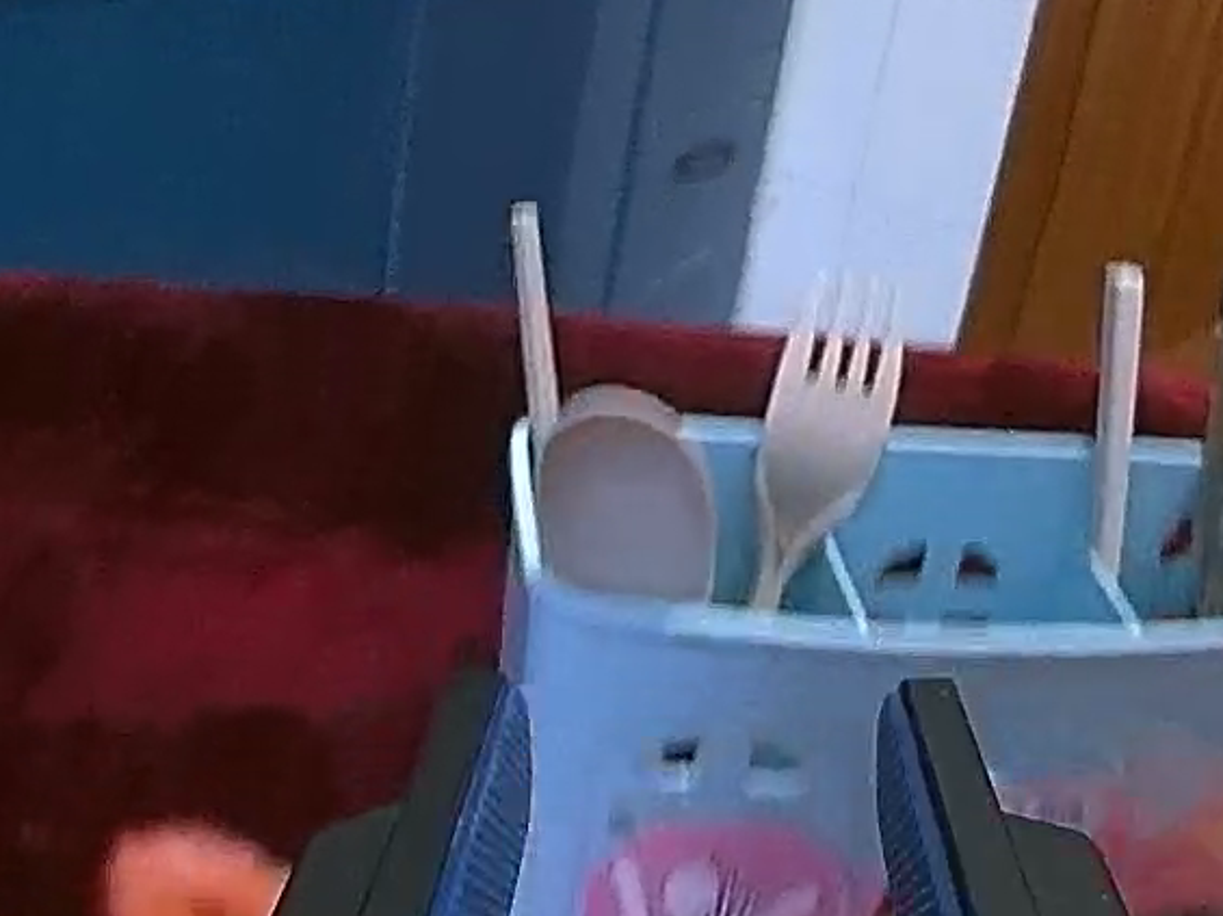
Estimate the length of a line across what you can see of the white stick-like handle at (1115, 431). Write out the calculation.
Real span ≈ 6.7 cm
Opposite edges: (1106, 570), (1126, 263)
Apparent span = √((1126 − 1106)² + (570 − 263)²) = 308 px
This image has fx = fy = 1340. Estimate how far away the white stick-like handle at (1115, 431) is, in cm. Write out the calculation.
Depth = focal length × real span ÷ apparent span = 1340 × 6.7 ÷ 308 = 29.1 cm
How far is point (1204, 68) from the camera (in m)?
1.432
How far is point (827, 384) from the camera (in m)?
0.266
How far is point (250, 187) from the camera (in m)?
0.812
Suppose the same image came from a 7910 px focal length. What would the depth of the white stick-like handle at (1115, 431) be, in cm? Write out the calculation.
Depth = focal length × real span ÷ apparent span = 7910 × 6.7 ÷ 308 = 172.1 cm
